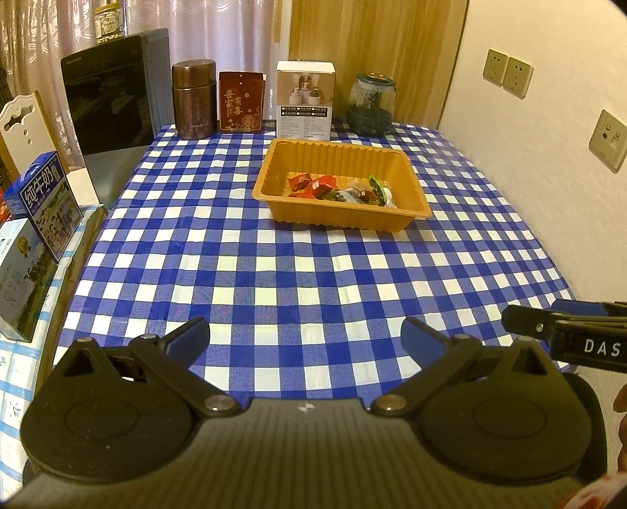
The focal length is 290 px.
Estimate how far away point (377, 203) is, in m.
0.506
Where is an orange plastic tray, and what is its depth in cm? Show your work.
Location: (407, 192)
Edge pixels: (257, 176), (425, 194)
Size in the image = sqrt((425 - 257)^2 + (194 - 176)^2) = 169 px
Actual size ≈ 27.7 cm
Depth = focal length * actual size / size in the image = 290 * 27.7 / 169 = 47.5 cm
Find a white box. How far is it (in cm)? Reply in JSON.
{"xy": [306, 100], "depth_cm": 61.9}
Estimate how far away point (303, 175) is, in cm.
54.4
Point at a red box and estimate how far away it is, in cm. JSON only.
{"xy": [241, 101], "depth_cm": 63.6}
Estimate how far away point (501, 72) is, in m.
0.515
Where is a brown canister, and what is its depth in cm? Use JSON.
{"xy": [193, 100], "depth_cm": 59.5}
